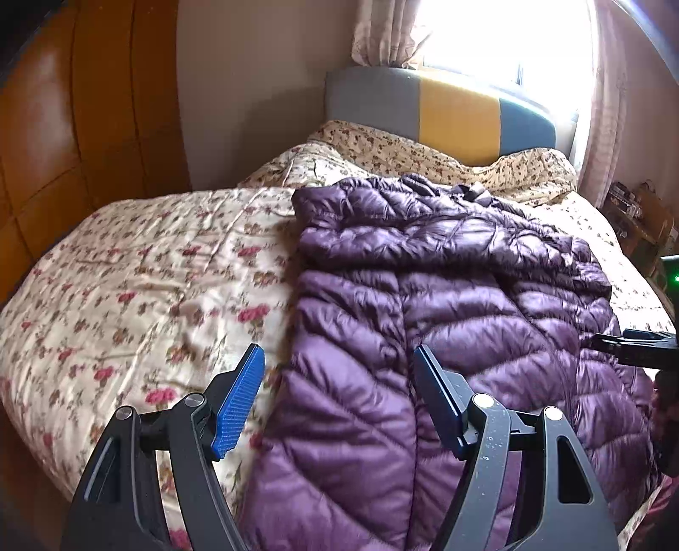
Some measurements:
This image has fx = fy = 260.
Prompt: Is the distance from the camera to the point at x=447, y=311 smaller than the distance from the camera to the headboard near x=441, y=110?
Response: Yes.

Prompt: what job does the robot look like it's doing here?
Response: It looks like it's folding or spreading out a puffy purple jacket or similar item on a bed.

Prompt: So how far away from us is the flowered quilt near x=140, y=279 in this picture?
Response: The flowered quilt near x=140, y=279 sits about 27.6 cm away.

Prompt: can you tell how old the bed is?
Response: No, the photo doesn't show how old the bed is.

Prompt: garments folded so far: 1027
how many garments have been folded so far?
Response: 1027 garments

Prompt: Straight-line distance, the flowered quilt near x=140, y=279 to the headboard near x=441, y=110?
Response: Around 110.1 cm.

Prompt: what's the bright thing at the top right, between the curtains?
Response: It's a window with strong daylight coming through.

